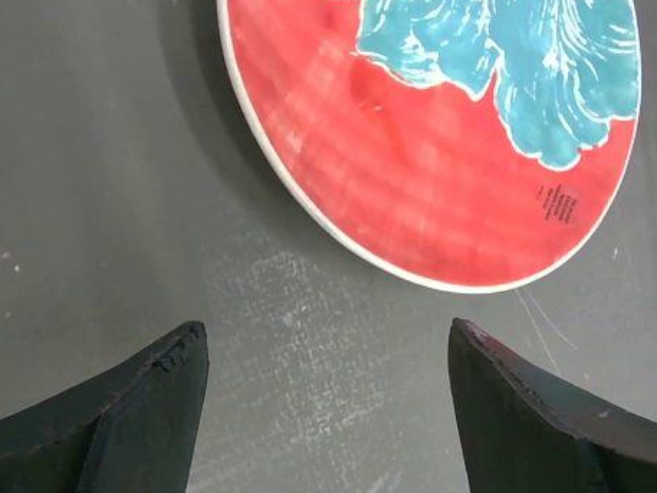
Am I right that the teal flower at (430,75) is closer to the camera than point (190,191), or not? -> nope
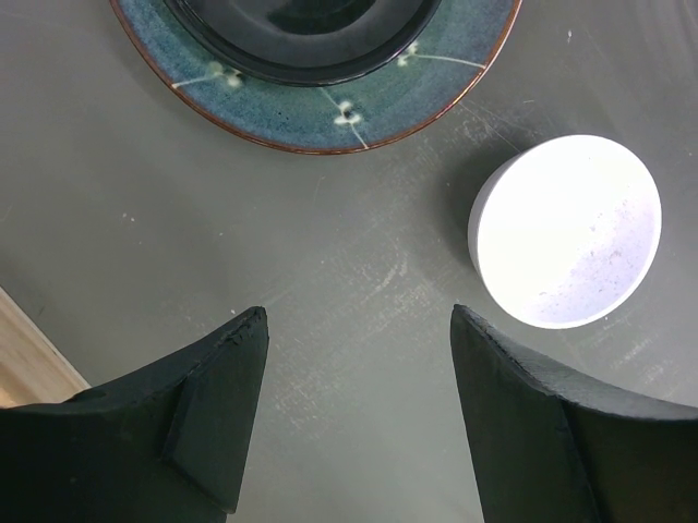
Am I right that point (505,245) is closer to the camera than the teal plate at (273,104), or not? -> nope
